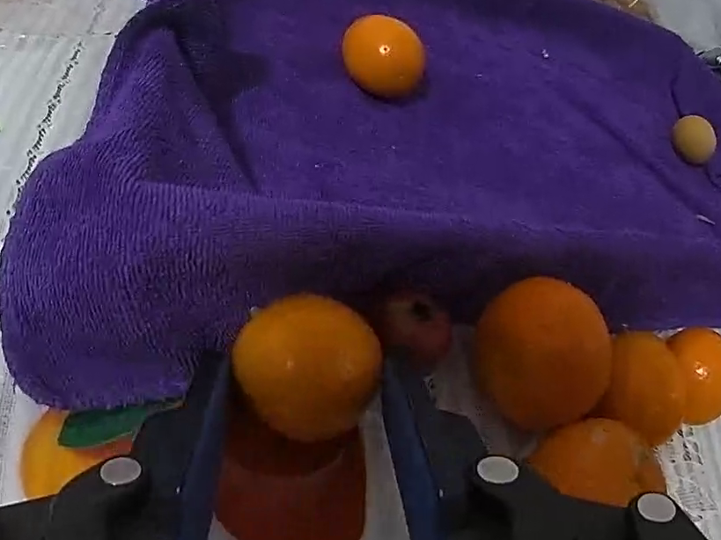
Question: Pulled directly away from the camera, would the red fruit seen at (410, 321) lead the way ahead of the small orange fruit seen at (386, 59)?
Answer: no

Question: Dragging both straight at the camera, does the small orange fruit seen at (386, 59) reach it after the red fruit seen at (410, 321)?
Answer: yes

